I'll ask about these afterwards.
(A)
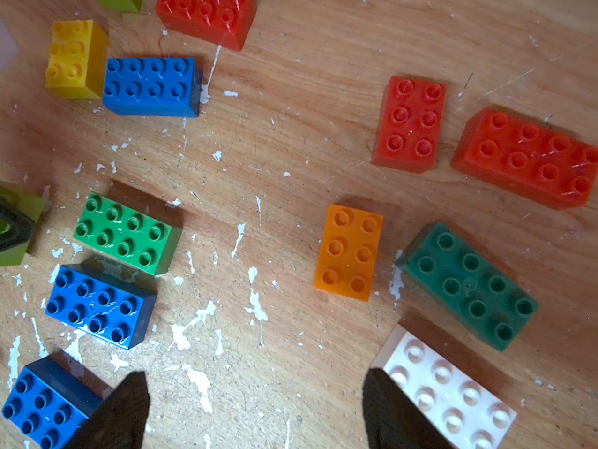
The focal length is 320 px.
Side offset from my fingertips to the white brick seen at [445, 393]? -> right 3.9 inches
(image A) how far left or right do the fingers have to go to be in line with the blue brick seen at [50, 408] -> left 5.3 inches
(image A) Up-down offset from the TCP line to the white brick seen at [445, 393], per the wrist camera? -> down 2.7 inches
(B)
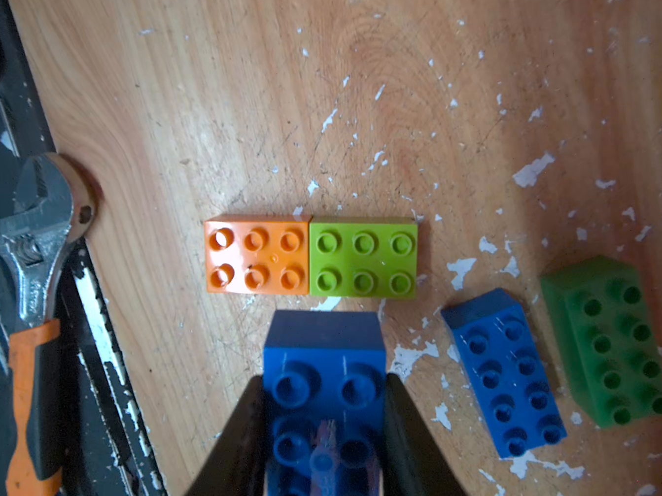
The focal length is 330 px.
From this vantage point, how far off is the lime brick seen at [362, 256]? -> approx. 5.9 inches
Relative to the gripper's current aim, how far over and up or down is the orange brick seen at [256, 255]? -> left 1.3 inches; up 0.0 inches
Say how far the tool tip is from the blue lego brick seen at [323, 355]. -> approx. 0.8 inches
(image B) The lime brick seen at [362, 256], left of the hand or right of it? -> right
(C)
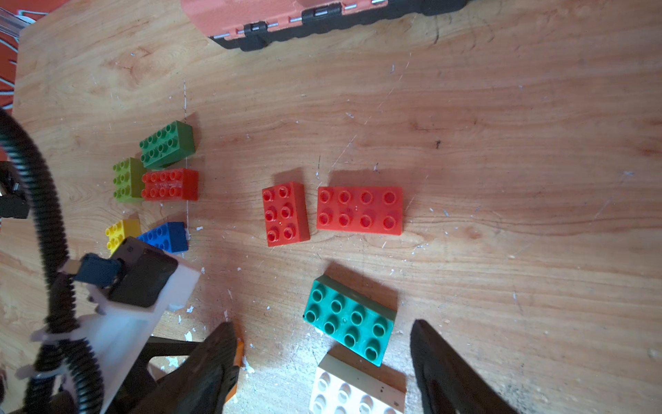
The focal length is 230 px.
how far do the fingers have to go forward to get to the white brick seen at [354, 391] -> approx. 1.1 inches
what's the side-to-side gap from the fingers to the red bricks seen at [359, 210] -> right 1.0 inches
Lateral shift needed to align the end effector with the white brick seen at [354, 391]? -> right 0.8 inches
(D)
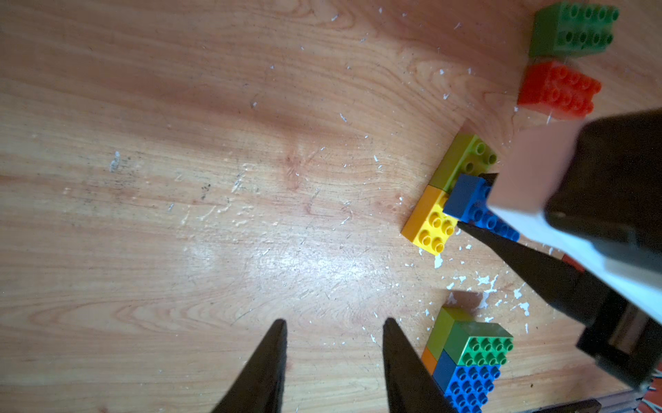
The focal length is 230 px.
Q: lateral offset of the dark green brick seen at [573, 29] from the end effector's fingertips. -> right 7.5 inches
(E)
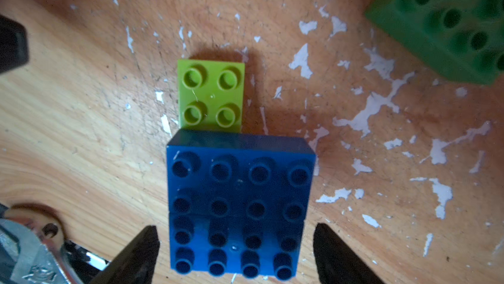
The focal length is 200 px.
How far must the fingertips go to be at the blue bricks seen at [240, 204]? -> approx. 0.5 inches
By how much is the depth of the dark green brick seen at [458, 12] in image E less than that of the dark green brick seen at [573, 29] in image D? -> 3.9 inches
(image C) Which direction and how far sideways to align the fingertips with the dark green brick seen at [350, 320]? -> right 0.7 inches
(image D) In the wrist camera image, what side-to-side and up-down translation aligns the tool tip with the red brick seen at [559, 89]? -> right 7.5 inches; up 3.1 inches
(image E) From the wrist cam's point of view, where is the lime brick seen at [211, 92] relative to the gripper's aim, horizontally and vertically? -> left 0.6 inches; up 2.2 inches
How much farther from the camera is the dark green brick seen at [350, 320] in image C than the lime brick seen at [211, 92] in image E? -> 2.7 inches
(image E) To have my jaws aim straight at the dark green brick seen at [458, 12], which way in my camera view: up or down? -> up
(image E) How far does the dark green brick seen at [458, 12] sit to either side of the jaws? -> right 3.7 inches
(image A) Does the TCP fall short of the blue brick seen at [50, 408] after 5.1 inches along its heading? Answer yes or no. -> no
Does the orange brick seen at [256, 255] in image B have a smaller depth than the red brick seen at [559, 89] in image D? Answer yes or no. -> yes
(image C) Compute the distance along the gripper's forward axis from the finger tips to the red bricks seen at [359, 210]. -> approx. 3.5 inches
